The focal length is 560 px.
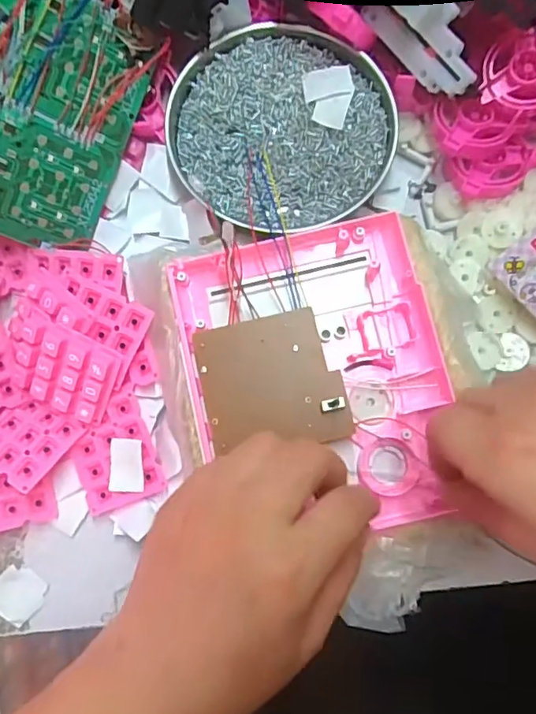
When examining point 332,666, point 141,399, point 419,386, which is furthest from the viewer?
point 332,666

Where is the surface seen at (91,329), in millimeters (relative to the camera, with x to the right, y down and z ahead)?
(-100, -15, 315)

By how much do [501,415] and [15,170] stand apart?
28.7 cm

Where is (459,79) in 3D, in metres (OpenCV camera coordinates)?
(0.108, -0.157, 0.316)

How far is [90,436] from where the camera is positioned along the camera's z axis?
0.33 metres

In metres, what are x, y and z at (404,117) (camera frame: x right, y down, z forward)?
(0.087, -0.153, 0.356)

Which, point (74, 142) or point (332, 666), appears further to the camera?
point (332, 666)

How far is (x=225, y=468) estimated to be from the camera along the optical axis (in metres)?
0.23

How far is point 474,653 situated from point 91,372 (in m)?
0.31

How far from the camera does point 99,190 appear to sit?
0.34m

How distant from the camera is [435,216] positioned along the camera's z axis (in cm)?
34.6

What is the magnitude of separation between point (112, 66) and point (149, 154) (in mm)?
53

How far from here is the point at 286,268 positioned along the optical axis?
0.31 metres

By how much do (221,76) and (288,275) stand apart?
0.477 feet

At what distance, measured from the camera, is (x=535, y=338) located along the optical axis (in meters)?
0.33

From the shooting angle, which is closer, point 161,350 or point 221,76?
point 161,350

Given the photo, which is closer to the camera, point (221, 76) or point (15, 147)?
point (15, 147)

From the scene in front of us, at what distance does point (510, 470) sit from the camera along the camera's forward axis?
19.0 centimetres

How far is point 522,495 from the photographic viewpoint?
0.619 ft

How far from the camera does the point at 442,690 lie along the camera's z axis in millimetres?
359

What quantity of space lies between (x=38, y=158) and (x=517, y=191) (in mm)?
287

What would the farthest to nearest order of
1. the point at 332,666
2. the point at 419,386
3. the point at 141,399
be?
the point at 332,666, the point at 141,399, the point at 419,386

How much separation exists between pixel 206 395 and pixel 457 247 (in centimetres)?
17.8
